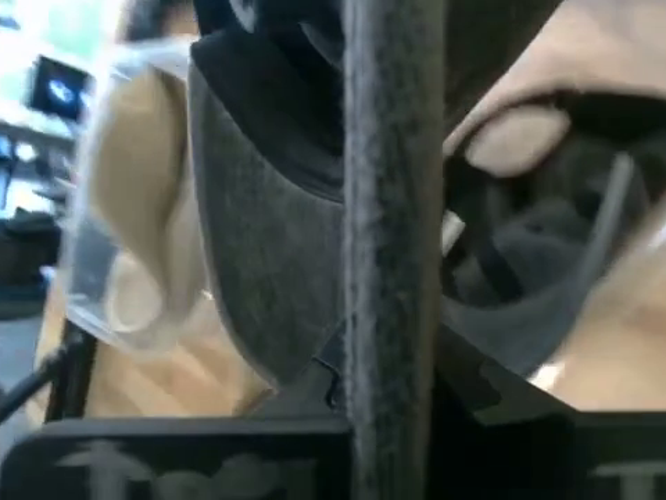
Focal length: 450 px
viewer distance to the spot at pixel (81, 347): 67.4 centimeters
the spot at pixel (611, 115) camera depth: 29.9 centimeters
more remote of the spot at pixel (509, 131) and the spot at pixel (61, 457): the spot at pixel (509, 131)
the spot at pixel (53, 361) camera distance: 65.1 centimeters
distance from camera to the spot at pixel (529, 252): 28.3 centimeters
